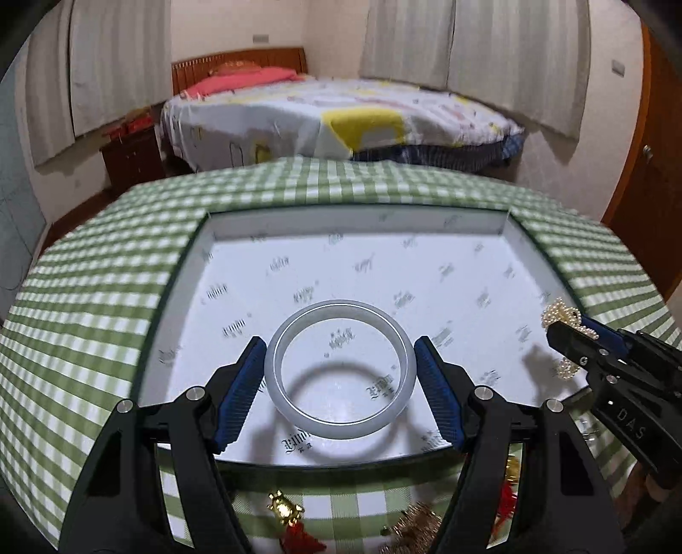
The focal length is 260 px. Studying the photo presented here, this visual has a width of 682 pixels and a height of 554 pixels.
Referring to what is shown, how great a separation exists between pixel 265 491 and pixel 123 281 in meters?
0.24

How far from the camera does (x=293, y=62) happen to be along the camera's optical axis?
6.511ft

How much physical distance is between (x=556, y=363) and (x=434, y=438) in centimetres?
12.7

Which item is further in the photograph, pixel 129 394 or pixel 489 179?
pixel 489 179

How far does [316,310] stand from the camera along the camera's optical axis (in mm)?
131

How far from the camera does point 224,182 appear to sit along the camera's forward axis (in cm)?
34.6

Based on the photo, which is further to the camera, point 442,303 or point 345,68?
point 345,68

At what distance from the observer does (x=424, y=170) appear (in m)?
0.46

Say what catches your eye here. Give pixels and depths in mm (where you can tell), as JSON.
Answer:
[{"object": "bed", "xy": [341, 115], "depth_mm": 439}, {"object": "pale white bangle", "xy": [341, 420]}, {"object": "shallow white box", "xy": [447, 239], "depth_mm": 259}, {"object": "gold charm", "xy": [284, 507]}]

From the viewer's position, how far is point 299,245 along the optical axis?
0.797 feet

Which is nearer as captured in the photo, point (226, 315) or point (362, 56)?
point (226, 315)

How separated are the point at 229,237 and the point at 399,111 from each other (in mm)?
508

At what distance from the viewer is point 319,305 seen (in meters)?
0.13

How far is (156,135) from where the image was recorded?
1.54 metres

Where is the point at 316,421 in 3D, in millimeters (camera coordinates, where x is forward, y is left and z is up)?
(94, 10, -59)

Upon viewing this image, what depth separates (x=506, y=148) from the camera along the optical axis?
42.01 inches

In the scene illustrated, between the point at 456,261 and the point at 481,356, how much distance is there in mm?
102

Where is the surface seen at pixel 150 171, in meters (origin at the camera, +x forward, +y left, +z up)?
(1.486, 1.440, 0.782)
